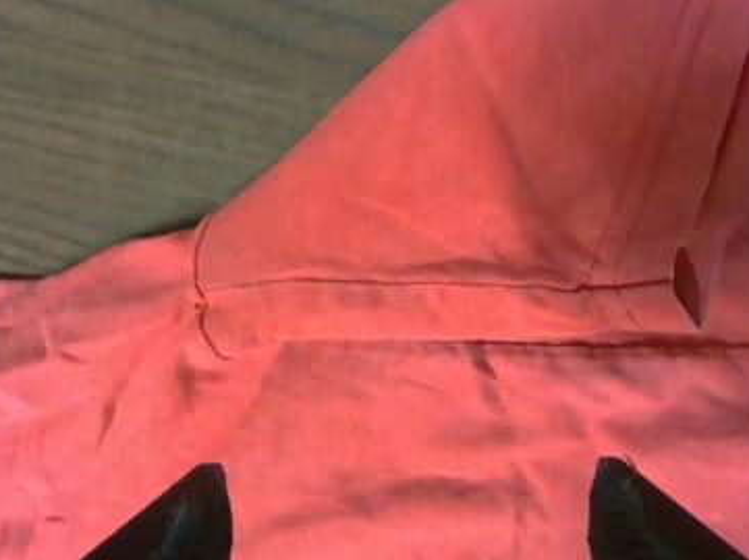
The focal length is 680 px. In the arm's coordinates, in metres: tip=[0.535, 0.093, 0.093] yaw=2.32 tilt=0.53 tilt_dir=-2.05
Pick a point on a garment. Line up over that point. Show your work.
Garment: at (592, 252)
Where the gripper would land: (470, 416)
Gap right in the image ≈ 0.032 m
Gap up in the image ≈ 0.044 m
Image right, in the arm's axes = (cos(yaw), sin(yaw)) = (cos(2.32), sin(2.32)) = (-0.681, 0.732)
Image up, in the arm's axes = (-sin(yaw), cos(yaw)) = (-0.732, -0.681)
Move = gap right * image right + gap up * image up = 0.032 * (-0.681, 0.732) + 0.044 * (-0.732, -0.681) = (-0.054, -0.007) m
Target = tip + move = (0.535, 0.093) + (-0.054, -0.007) = (0.481, 0.086) m
Distance to move = sqrt((-0.054)^2 + (-0.007)^2) = 0.054 m
Already lined up (within 0.02 m)? 0.054 >= 0.02, so no
